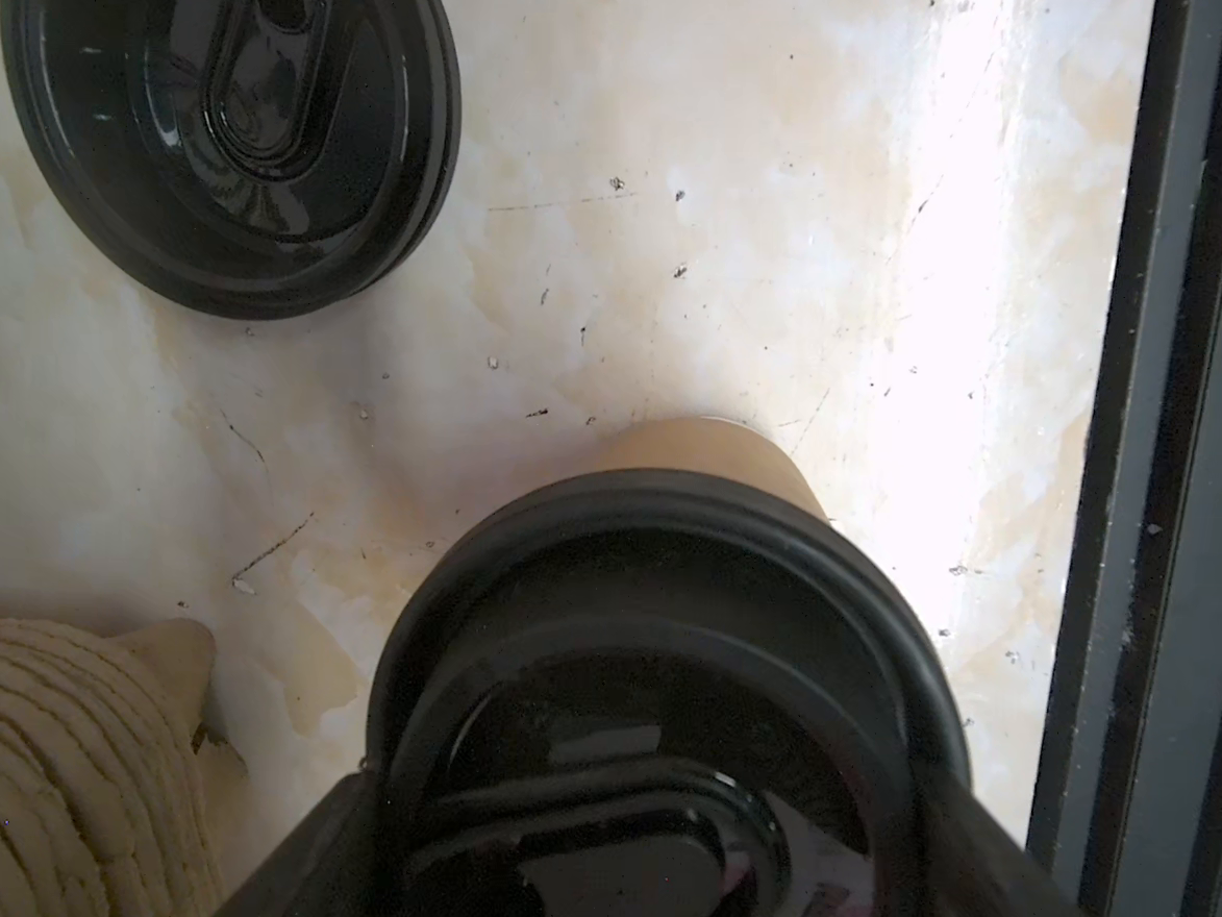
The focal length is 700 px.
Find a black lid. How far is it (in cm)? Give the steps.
Location: (225, 35)
Edges: (7, 69), (456, 69)
Size in the image = 456 - 7 = 449 px
Real size: about 9.3 cm
Depth = focal length * real size / size in the image = 700 * 9.3 / 449 = 14.5 cm
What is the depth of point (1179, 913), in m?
0.213
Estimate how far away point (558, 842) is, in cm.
8.9
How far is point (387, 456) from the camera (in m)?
0.197
